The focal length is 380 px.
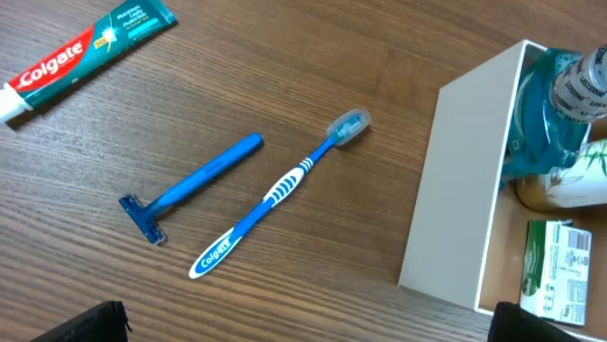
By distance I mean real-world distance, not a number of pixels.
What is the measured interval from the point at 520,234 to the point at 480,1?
23.2cm

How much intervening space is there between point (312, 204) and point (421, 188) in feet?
0.321

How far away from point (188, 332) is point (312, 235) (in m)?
0.119

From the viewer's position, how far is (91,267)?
0.880 ft

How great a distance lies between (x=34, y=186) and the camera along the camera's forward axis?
26.7 cm

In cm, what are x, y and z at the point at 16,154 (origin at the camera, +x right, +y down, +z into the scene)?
(-20.2, -1.1, 26.8)

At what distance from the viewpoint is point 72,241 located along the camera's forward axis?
0.268 metres

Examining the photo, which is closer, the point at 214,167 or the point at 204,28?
the point at 214,167

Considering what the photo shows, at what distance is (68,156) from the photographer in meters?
0.275

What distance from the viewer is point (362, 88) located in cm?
33.6

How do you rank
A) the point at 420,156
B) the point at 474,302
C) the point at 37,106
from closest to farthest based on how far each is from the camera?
1. the point at 474,302
2. the point at 37,106
3. the point at 420,156

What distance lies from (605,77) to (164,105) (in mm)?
282

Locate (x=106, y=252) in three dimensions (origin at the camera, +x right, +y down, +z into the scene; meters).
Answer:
(-0.142, 0.059, 0.272)

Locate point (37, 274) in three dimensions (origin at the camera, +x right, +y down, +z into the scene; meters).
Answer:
(-0.184, 0.072, 0.260)

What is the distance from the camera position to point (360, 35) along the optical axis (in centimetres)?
34.3

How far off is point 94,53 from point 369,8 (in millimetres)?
232

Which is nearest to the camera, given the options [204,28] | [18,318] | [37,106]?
[18,318]

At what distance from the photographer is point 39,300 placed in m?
0.258

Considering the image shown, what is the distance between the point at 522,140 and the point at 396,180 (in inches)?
4.35

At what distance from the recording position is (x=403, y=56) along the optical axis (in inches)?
13.80

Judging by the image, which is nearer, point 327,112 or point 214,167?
point 214,167

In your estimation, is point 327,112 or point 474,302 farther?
point 327,112

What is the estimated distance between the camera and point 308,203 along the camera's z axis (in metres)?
0.311
